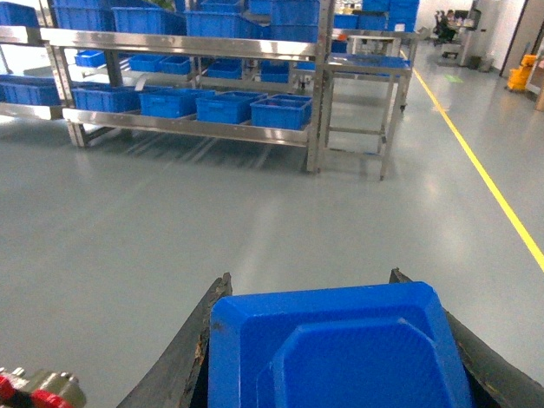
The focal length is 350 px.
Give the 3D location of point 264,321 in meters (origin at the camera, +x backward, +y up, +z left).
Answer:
(-0.062, -0.021, 0.001)

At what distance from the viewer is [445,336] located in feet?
0.213

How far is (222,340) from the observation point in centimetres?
6.4

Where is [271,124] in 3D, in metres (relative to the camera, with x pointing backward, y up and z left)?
(-2.397, 0.539, 0.006)

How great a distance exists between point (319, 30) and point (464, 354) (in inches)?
92.84

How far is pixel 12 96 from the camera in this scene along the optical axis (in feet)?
8.937

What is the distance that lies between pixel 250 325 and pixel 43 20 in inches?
123.96

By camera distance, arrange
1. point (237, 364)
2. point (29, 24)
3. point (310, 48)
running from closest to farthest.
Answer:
1. point (237, 364)
2. point (310, 48)
3. point (29, 24)

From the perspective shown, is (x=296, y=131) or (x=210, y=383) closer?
(x=210, y=383)

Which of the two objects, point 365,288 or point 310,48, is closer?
point 365,288

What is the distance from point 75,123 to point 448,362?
321.7cm

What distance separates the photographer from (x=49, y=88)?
8.873 ft

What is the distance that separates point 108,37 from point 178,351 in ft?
8.982

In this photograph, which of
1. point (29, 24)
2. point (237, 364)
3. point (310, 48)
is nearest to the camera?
point (237, 364)

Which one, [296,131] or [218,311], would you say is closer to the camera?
[218,311]

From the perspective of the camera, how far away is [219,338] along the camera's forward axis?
0.065 meters

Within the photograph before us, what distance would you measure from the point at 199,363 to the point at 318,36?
93.17 inches

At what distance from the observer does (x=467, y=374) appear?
0.064 metres

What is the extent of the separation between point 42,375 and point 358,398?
0.494 metres

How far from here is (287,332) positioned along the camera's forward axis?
2.42 inches

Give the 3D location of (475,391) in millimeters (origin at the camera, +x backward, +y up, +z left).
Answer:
(-63, -35, -38)

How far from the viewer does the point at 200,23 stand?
7.277 ft

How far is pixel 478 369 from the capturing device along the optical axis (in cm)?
6.4
